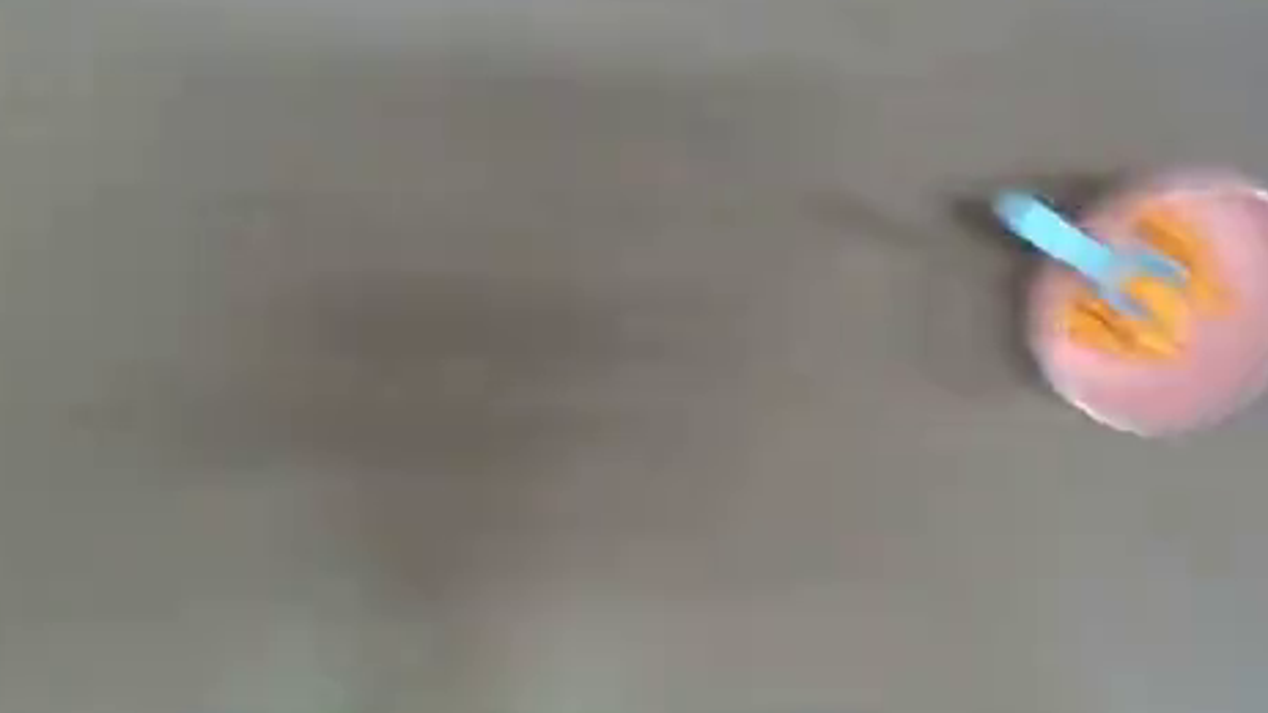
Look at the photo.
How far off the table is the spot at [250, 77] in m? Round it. 0.00 metres.
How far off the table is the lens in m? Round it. 0.51 metres.
